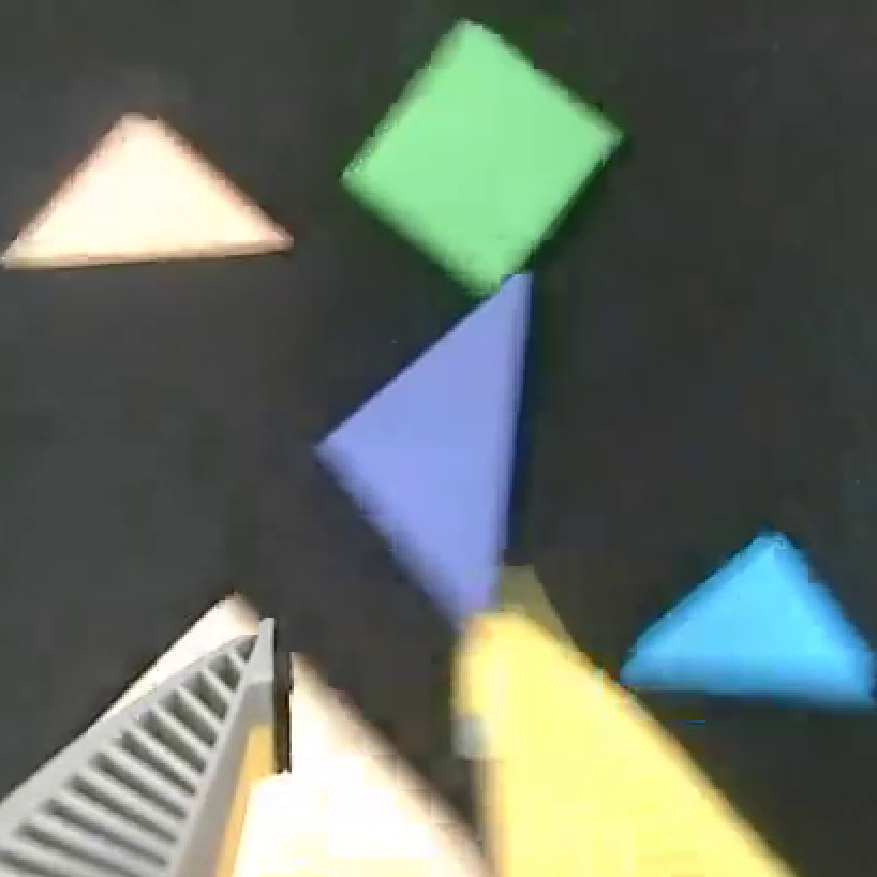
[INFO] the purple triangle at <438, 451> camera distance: 17.9 centimetres
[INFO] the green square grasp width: 3.6 centimetres
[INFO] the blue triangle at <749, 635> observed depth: 18.0 centimetres
